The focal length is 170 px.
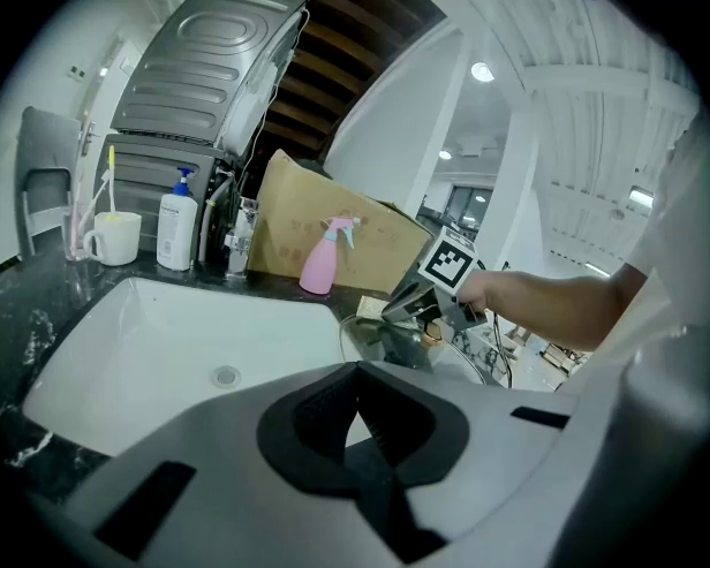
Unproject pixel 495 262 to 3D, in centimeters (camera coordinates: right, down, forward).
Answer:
(106.0, -16.0, 111.1)

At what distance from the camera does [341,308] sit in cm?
42.6

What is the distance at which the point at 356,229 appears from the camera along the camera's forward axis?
0.469 m

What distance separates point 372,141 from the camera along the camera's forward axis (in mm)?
1123

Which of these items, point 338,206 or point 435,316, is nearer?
point 435,316

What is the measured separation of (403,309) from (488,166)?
624.9cm

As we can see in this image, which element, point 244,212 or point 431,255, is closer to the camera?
point 431,255

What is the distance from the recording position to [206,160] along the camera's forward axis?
39.3 cm

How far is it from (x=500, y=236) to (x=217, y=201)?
5.645 ft

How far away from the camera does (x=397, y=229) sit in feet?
1.715

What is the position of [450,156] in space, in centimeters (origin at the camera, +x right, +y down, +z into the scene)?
(317.0, -422.6, 456.1)

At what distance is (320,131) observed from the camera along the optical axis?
61.47 inches

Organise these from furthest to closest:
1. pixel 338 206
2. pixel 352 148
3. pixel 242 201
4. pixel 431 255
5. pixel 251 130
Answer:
pixel 352 148 > pixel 251 130 > pixel 338 206 > pixel 242 201 > pixel 431 255

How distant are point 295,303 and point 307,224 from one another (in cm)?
19.7

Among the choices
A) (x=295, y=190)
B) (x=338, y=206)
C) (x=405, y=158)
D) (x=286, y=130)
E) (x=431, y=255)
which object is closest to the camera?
(x=431, y=255)

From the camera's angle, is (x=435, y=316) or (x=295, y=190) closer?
(x=435, y=316)

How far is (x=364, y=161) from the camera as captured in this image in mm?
1175

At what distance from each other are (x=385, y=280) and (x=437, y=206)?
22.355ft

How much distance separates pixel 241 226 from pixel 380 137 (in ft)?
4.179

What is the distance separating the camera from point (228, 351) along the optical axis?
252mm

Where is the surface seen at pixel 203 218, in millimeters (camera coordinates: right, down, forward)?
(-539, -232, 478)

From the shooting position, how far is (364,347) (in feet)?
0.980

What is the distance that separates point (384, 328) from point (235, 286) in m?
0.332
